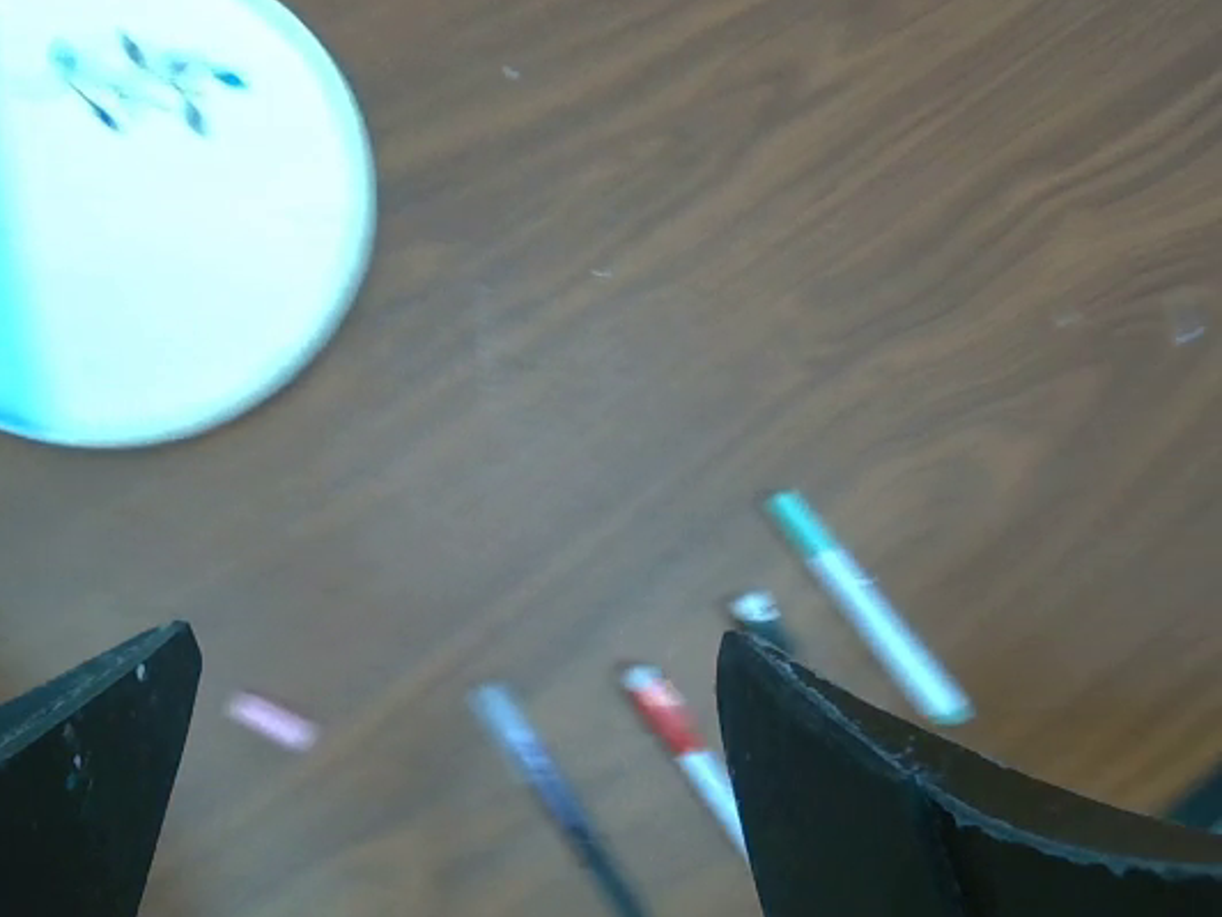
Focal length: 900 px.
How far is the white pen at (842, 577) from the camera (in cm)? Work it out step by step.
Real size ≈ 12.9 cm
Endpoints: (777, 495), (959, 723)
Size in pixels = √((959 − 777)² + (723 − 495)²) = 292 px
Distance from the camera = focal length × real size ÷ size in pixels = 900 × 12.9 ÷ 292 = 39.8 cm
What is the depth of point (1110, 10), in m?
0.440
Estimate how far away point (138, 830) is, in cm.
12.4
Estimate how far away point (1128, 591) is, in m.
0.407
